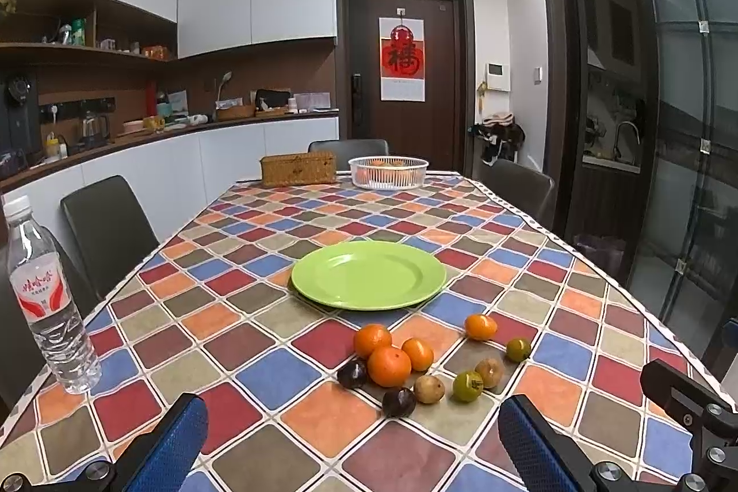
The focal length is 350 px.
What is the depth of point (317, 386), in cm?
33.1
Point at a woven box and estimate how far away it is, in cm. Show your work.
Position in the image: (310, 168)
Endpoints: (261, 172), (335, 166)
Apparent size = √((335 − 261)² + (172 − 166)²) = 74 px
Actual size ≈ 24.7 cm
Depth = focal length × actual size ÷ apparent size = 350 × 24.7 ÷ 74 = 116.8 cm
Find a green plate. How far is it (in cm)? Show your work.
Position in the image: (355, 275)
Endpoints: (291, 275), (445, 275)
Apparent size = 445 − 291 = 154 px
Actual size ≈ 21.7 cm
Depth = focal length × actual size ÷ apparent size = 350 × 21.7 ÷ 154 = 49.3 cm
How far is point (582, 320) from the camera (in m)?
0.41
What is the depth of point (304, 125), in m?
1.98
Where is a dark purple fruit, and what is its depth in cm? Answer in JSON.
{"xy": [400, 402], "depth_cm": 28.8}
